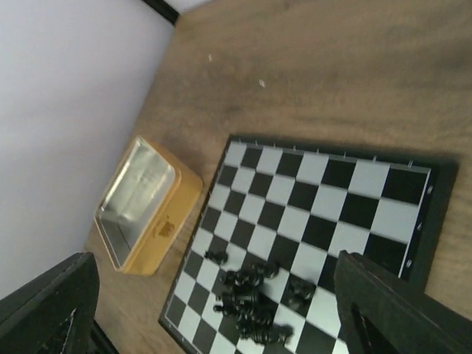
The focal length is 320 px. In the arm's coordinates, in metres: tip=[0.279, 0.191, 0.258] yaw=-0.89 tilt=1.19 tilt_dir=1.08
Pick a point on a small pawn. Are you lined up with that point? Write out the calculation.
Small pawn: pixel (221, 258)
Spot straight below the gripper: (440, 334)
Error right in the image ~ -0.203 m
Error up in the image ~ 0.091 m
Image right, in the arm's axes = (cos(yaw), sin(yaw)) = (cos(-0.89), sin(-0.89)) = (0.629, -0.777)
Image up, in the arm's axes = (-sin(yaw), cos(yaw)) = (0.777, 0.629)
Move = error right * image right + error up * image up = -0.203 * (0.629, -0.777) + 0.091 * (0.777, 0.629) = (-0.057, 0.215) m
Target = tip + move = (0.279, 0.191) + (-0.057, 0.215) = (0.222, 0.406) m
Length of the move = sqrt((-0.057)**2 + 0.215**2) = 0.222 m
Lined up (within 0.02 m)? 0.222 >= 0.02, so no
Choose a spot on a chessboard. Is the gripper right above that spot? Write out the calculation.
Chessboard: pixel (290, 203)
Spot straight below the gripper: (440, 334)
Error right in the image ~ -0.098 m
Error up in the image ~ 0.132 m
Image right, in the arm's axes = (cos(yaw), sin(yaw)) = (cos(-0.89), sin(-0.89)) = (0.629, -0.777)
Image up, in the arm's axes = (-sin(yaw), cos(yaw)) = (0.777, 0.629)
Move = error right * image right + error up * image up = -0.098 * (0.629, -0.777) + 0.132 * (0.777, 0.629) = (0.041, 0.159) m
Target = tip + move = (0.279, 0.191) + (0.041, 0.159) = (0.320, 0.350) m
Length of the move = sqrt(0.041**2 + 0.159**2) = 0.164 m
Lined up (within 0.02 m)? 0.164 >= 0.02, so no
